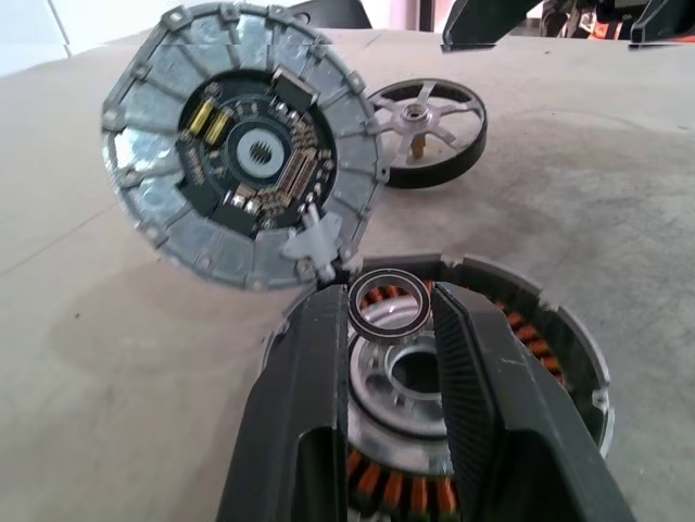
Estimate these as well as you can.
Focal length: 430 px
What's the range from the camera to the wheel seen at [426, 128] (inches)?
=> about 9.4 in
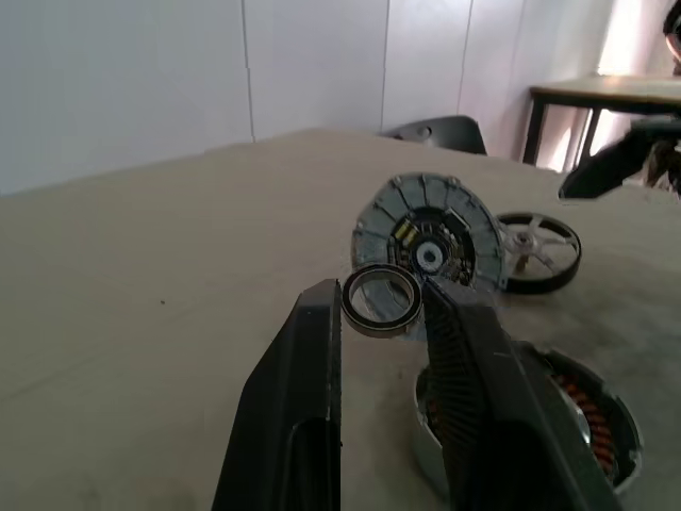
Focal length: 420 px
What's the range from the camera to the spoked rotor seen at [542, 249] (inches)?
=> about 12.3 in
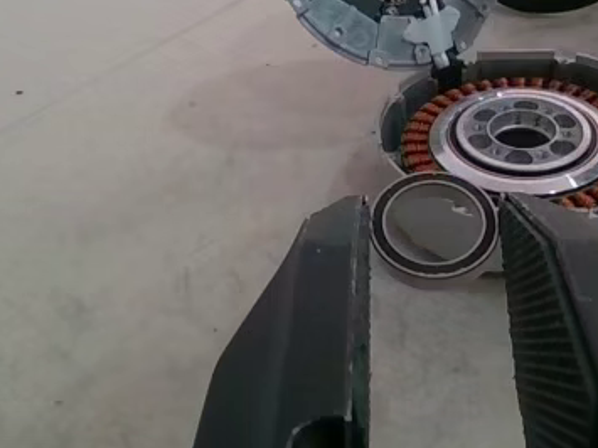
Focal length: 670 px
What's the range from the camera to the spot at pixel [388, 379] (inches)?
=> about 6.8 in
